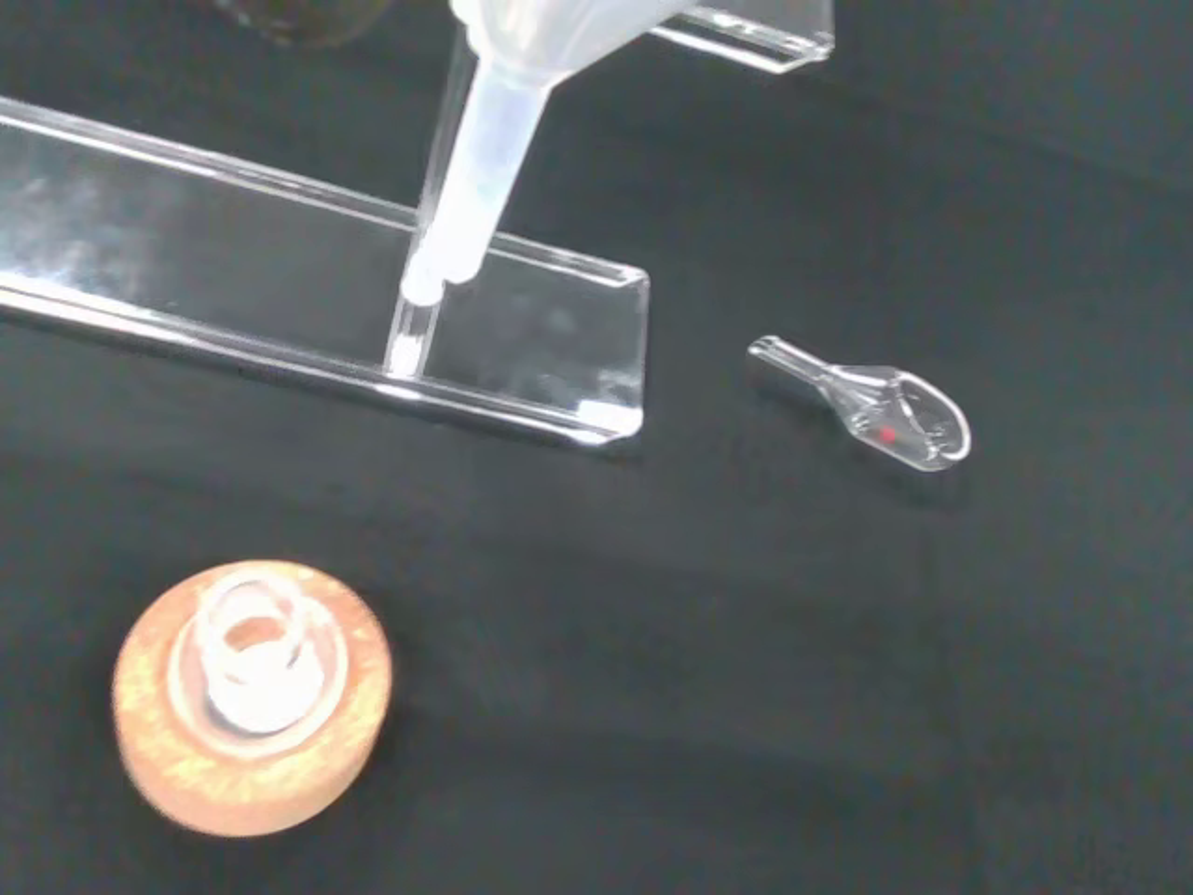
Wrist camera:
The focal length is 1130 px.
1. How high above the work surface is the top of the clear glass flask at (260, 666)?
It reaches 4.9 centimeters.
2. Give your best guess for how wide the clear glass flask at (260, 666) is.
That'd be about 4.9 centimeters.
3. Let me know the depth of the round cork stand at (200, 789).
It's about 31.8 centimeters away.
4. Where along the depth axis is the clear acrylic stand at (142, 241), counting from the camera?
I'd say 45.7 centimeters.
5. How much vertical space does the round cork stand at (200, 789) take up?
Its top is 3.5 centimeters up.
